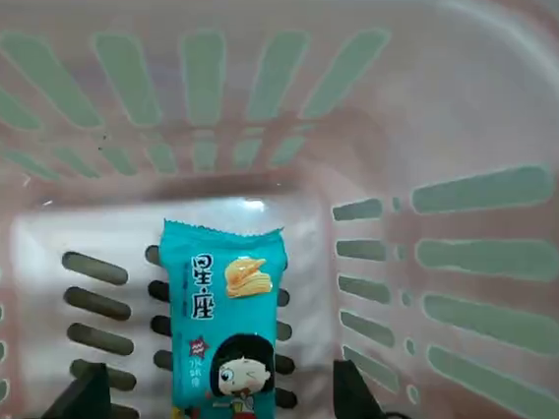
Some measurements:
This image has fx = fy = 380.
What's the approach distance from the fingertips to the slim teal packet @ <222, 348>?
7 millimeters

